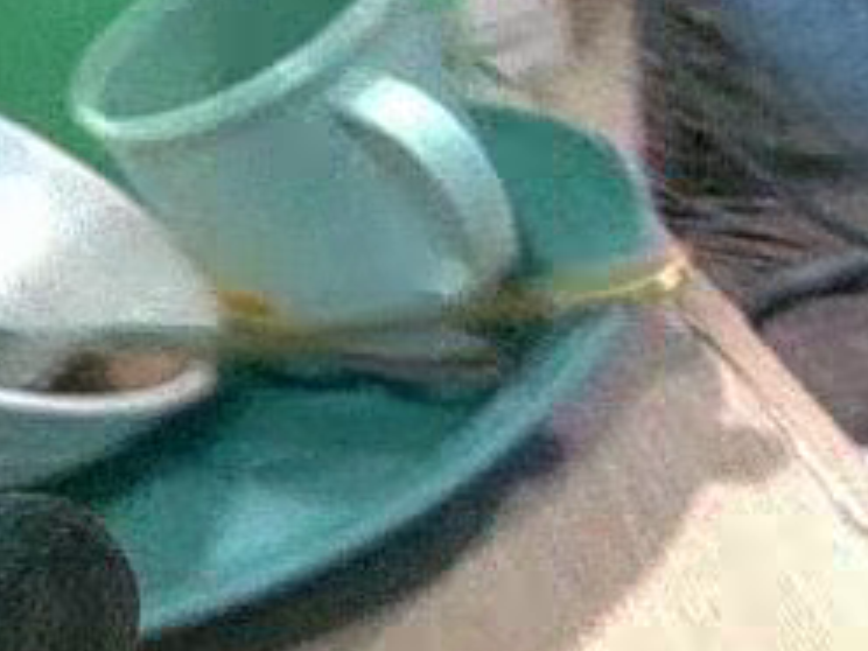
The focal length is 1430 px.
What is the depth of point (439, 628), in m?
0.27
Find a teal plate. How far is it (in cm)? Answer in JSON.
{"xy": [281, 477], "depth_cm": 31.6}
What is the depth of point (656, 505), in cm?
28.6
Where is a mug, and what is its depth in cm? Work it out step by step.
Pixel: (274, 99)
Edge pixels: (154, 209), (453, 80)
Size in the image = √((453 - 154)² + (209 - 80)²) = 326 px
Actual size ≈ 7.1 cm
Depth = focal length × actual size / size in the image = 1430 × 7.1 / 326 = 31.1 cm
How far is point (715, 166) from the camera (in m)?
0.76
